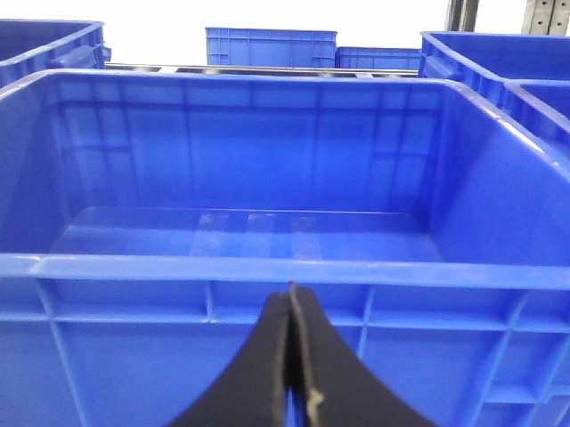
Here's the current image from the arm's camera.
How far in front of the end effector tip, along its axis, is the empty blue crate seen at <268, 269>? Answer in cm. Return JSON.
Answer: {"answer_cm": 5.5}
